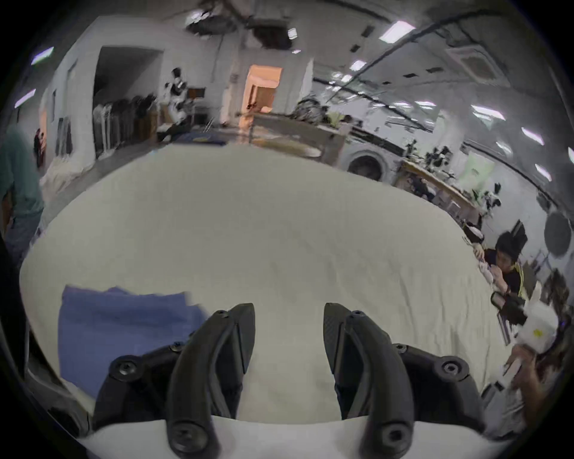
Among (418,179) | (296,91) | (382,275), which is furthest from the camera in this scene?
(296,91)

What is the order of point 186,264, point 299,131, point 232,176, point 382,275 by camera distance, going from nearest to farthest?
point 186,264 → point 382,275 → point 232,176 → point 299,131

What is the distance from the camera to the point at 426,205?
906 mm

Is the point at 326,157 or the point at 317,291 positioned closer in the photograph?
the point at 317,291

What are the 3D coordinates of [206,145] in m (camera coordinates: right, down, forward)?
(-0.386, -0.403, 0.693)

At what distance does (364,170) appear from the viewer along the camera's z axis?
139.7 centimetres

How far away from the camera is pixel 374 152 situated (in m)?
1.253

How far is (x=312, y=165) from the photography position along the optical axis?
814 millimetres

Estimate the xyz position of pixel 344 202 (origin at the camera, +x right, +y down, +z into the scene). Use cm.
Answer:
(19.6, -9.3, 55.3)

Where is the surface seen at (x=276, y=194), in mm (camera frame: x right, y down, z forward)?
(-30, -99, 471)

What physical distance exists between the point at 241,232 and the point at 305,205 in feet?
0.701

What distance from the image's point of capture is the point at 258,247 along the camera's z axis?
0.304 m

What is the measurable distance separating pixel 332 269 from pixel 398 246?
270 millimetres

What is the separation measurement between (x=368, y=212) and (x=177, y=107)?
3.730 meters

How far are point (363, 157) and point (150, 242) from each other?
1.555m

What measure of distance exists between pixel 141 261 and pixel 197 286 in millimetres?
113

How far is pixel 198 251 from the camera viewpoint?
0.260m

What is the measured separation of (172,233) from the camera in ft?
0.885

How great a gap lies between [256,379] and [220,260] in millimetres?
184

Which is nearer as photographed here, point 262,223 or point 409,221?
point 262,223

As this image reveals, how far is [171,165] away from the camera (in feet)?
1.521

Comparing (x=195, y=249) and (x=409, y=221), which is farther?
(x=409, y=221)

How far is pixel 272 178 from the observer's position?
55.3 centimetres
